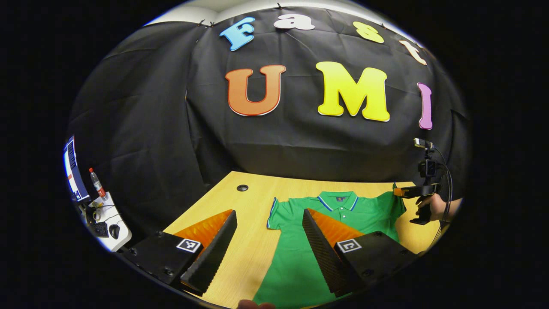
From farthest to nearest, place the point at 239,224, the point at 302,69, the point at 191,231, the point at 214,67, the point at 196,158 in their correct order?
the point at 196,158 > the point at 214,67 > the point at 302,69 > the point at 239,224 > the point at 191,231

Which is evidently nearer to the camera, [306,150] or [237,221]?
[237,221]

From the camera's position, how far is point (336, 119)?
0.517 meters

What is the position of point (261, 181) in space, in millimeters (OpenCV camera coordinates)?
(-56, 134, 637)

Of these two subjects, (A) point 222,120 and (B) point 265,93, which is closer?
(B) point 265,93

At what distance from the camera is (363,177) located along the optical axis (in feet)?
1.882

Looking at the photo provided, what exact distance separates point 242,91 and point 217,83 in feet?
0.541

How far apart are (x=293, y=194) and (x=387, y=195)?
0.381 meters

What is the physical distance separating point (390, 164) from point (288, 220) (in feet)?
1.906

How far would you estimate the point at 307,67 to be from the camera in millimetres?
475

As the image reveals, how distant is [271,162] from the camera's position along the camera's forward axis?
2.188 ft

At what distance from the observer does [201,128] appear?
674 mm

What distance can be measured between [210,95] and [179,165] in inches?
17.75

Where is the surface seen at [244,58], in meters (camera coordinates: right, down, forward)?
(-0.150, -0.574, 0.526)

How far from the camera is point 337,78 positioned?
0.452 metres

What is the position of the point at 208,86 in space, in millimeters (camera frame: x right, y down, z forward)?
(-339, -416, 575)

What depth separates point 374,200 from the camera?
414 mm

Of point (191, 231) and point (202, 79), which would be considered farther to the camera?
point (202, 79)

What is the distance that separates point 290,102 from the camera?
0.552 meters

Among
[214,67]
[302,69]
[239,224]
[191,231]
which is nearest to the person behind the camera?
[191,231]

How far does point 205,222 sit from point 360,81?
0.695 metres

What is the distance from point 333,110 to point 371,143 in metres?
0.246

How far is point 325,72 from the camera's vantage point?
45.6 centimetres
